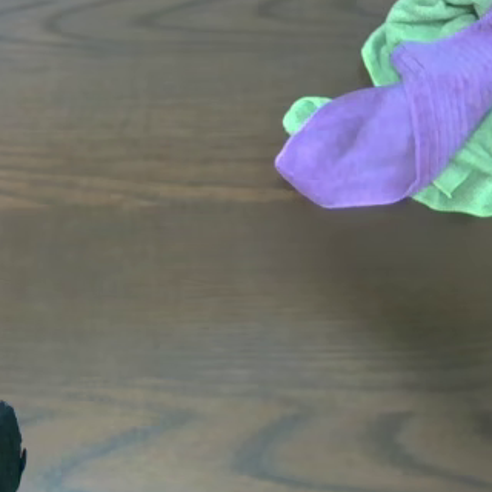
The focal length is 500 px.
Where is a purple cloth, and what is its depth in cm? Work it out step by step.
Location: (375, 143)
Edges: (392, 55), (463, 144)
Apparent size = √((463 − 392)² + (144 − 55)²) = 114 px
Actual size ≈ 9.9 cm
Distance from the camera = focal length × actual size / apparent size = 500 × 9.9 / 114 = 43.4 cm
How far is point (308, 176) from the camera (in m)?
0.43
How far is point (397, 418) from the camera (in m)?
0.36
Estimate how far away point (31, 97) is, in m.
0.50
